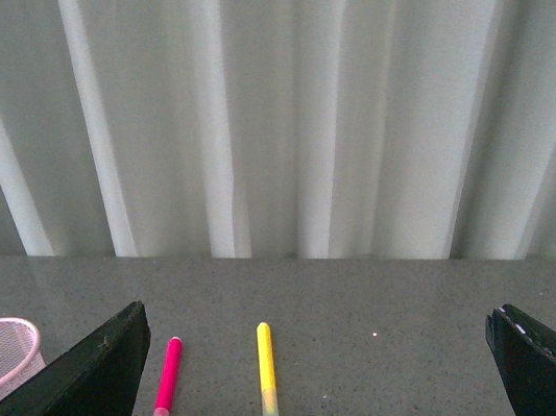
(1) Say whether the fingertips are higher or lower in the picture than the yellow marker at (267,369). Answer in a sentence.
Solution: In the picture, the fingertips appear higher than the yellow marker at (267,369).
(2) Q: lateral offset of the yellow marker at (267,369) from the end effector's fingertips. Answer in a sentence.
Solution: To line the gripper up with the yellow marker at (267,369), it needs to move 0.020 metres left.
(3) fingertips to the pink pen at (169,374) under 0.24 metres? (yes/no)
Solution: No
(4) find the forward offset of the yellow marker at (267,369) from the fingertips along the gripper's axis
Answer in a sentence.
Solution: Along the gripper's pointing direction, the yellow marker at (267,369) lies ahead of the fingertips by 0.225 metres.
